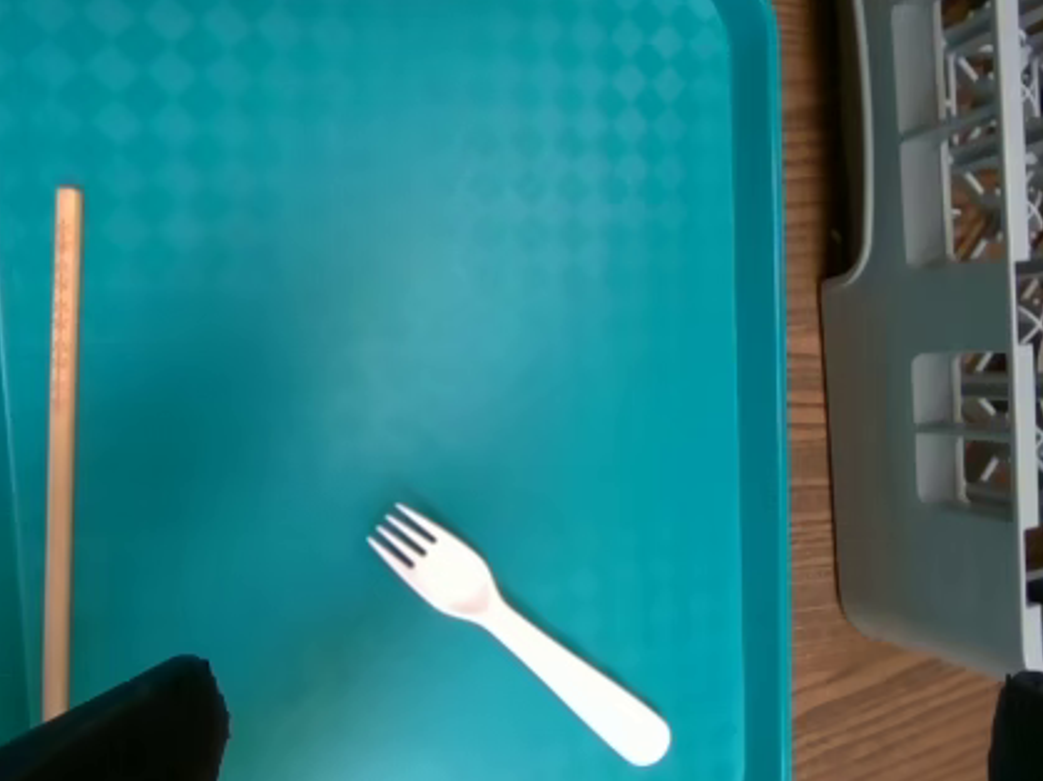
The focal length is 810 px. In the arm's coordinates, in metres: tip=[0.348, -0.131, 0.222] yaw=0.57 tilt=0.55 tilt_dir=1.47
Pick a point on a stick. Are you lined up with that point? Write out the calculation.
Stick: pixel (60, 439)
Where the gripper would land: (392, 483)
Offset right in the image ≈ -0.108 m
Offset up in the image ≈ 0.018 m
Image right, in the arm's axes = (cos(yaw), sin(yaw)) = (cos(0.57), sin(0.57)) = (0.842, 0.540)
Image up, in the arm's axes = (-sin(yaw), cos(yaw)) = (-0.540, 0.842)
Move = offset right × image right + offset up × image up = -0.108 × (0.842, 0.540) + 0.018 × (-0.540, 0.842) = (-0.101, -0.043) m
Target = tip + move = (0.348, -0.131) + (-0.101, -0.043) = (0.247, -0.174) m
Length of the move = √((-0.101)² + (-0.043)²) = 0.110 m
Lined up (within 0.02 m)? 0.110 ≥ 0.02, so no
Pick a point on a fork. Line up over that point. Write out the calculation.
Fork: pixel (591, 695)
Where the gripper would land: (392, 483)
Offset right in the image ≈ 0.079 m
Offset up in the image ≈ -0.090 m
Image right, in the arm's axes = (cos(yaw), sin(yaw)) = (cos(0.57), sin(0.57)) = (0.842, 0.540)
Image up, in the arm's axes = (-sin(yaw), cos(yaw)) = (-0.540, 0.842)
Move = offset right × image right + offset up × image up = 0.079 × (0.842, 0.540) + (-0.090) × (-0.540, 0.842) = (0.115, -0.033) m
Target = tip + move = (0.348, -0.131) + (0.115, -0.033) = (0.463, -0.164) m
Length of the move = √(0.115² + (-0.033)²) = 0.120 m
Already lined up (within 0.02 m)? 0.120 ≥ 0.02, so no
